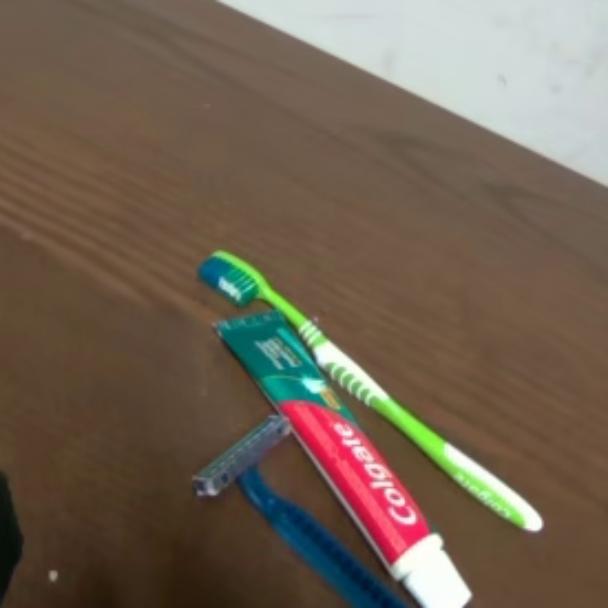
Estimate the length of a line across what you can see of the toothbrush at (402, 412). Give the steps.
Physical size ≈ 18.4 cm
Edges: (209, 258), (542, 525)
Size in the image = √((542 − 209)² + (525 − 258)²) = 427 px
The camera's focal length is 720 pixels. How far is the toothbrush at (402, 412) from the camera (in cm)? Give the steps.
Distance = focal length × physical size / size in the image = 720 × 18.4 / 427 = 31.0 cm
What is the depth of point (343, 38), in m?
0.588
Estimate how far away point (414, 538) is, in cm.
24.7
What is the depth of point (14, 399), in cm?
25.5
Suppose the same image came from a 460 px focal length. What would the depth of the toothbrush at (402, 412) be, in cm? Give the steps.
Distance = focal length × physical size / size in the image = 460 × 18.4 / 427 = 19.8 cm
